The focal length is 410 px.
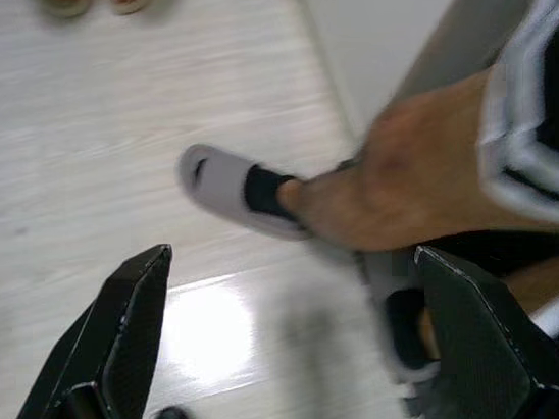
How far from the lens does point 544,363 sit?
2.85 inches

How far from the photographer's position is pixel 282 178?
0.672 metres

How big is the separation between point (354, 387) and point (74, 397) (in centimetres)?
69.0

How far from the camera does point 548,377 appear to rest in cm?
7.0

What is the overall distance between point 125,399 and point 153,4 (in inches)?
38.56

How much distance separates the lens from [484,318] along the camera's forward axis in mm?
84

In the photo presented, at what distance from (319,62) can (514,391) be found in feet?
2.846

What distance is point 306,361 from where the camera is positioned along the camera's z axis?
27.01 inches

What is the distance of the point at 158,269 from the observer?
101 mm

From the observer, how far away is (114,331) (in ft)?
0.243

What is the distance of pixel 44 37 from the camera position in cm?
85.4

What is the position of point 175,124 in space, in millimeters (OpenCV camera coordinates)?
(-205, -167, 801)

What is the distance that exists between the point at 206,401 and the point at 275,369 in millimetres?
121

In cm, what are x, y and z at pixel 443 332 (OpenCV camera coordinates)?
(4.0, 3.0, 10.3)

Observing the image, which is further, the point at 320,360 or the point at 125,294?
the point at 320,360

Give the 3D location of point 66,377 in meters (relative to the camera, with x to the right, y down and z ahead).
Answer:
(-0.035, 0.028, 0.066)

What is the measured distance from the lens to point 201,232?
73.5cm

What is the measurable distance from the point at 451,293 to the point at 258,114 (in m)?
0.759

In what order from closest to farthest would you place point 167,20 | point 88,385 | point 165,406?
point 88,385, point 165,406, point 167,20

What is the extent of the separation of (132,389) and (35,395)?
0.059 ft

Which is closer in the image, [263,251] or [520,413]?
[520,413]

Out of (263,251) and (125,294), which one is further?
(263,251)

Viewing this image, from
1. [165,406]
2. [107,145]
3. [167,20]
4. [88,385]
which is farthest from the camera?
[167,20]
